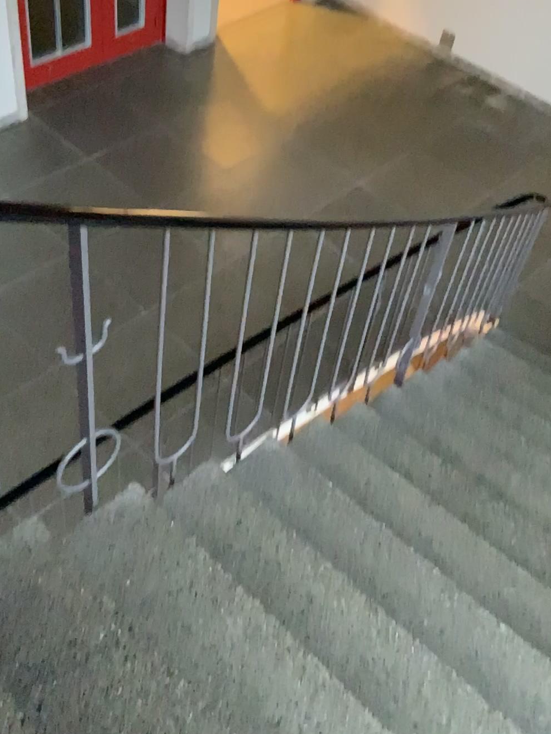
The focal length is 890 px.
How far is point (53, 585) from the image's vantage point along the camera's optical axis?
1.92 metres

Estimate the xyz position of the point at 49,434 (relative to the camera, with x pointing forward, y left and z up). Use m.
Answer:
(4.51, 1.14, -0.34)

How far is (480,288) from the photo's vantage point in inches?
164

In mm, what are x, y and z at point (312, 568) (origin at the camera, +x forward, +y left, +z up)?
(2432, -101, -541)

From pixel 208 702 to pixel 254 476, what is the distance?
907mm

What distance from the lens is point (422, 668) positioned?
2253 mm

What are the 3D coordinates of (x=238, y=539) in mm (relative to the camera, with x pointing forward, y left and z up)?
(2383, 100, -454)

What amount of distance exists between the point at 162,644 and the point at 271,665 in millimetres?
261

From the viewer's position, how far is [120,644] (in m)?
1.88

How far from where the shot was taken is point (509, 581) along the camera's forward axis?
9.18 feet

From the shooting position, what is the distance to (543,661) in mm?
2504

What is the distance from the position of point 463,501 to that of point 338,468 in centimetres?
50

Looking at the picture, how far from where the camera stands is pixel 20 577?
191cm

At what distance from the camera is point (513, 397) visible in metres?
4.23

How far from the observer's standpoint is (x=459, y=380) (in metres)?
4.11
